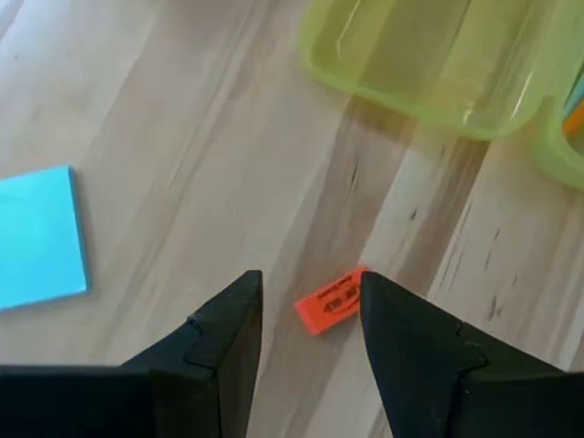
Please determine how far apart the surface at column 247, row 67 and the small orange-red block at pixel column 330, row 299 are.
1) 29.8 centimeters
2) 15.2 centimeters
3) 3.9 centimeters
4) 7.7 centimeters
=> 2
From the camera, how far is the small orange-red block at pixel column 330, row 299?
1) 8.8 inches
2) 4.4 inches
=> 1
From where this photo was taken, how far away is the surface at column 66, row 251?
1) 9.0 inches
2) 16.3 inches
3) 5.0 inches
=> 1
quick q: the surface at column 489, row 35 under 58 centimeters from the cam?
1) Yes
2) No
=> 1
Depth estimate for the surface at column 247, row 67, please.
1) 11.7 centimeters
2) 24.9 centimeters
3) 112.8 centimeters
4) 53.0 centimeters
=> 2
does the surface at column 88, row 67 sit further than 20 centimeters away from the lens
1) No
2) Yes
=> 2
